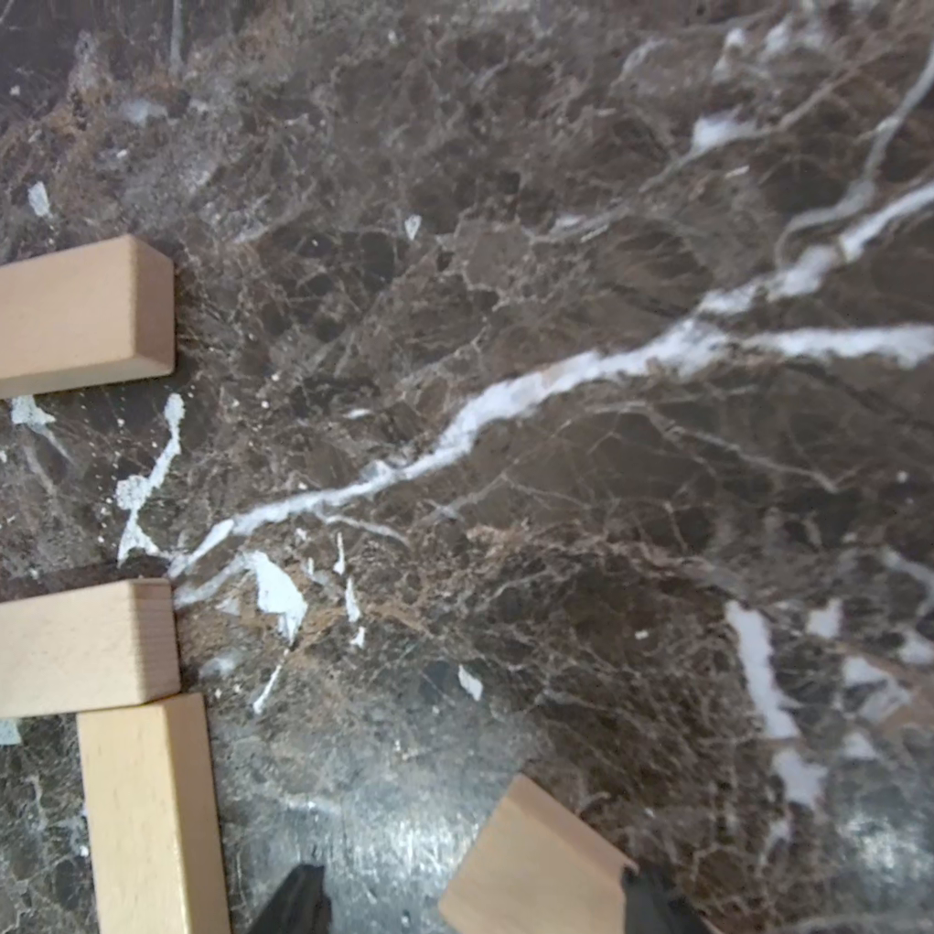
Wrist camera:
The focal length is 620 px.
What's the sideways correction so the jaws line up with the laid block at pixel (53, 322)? Left: 11.0 centimetres
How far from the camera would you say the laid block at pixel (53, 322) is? 16.0 centimetres
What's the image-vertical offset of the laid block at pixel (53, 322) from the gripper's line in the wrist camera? Up: 6.6 centimetres
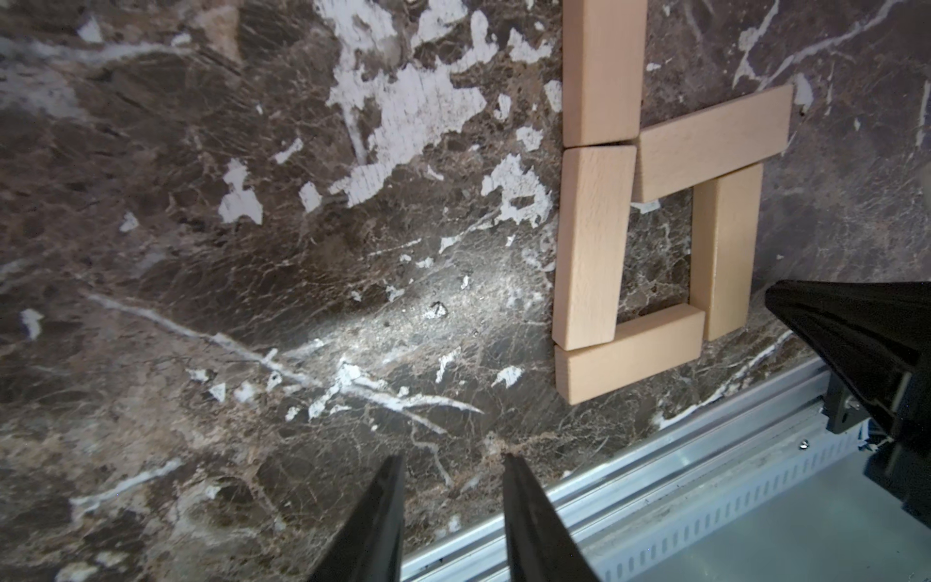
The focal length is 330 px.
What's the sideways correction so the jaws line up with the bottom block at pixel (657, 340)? Right: 11.3 centimetres
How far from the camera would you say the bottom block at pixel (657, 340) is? 18.4 centimetres
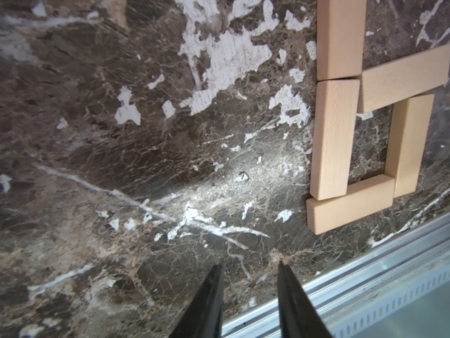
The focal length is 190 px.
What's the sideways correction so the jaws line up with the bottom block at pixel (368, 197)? Right: 11.2 centimetres
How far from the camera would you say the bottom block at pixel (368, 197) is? 18.2 centimetres
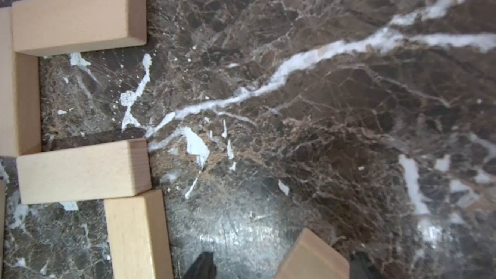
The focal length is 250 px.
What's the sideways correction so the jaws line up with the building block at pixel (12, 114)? Left: 17.2 centimetres
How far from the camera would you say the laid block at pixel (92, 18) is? 13.9 centimetres
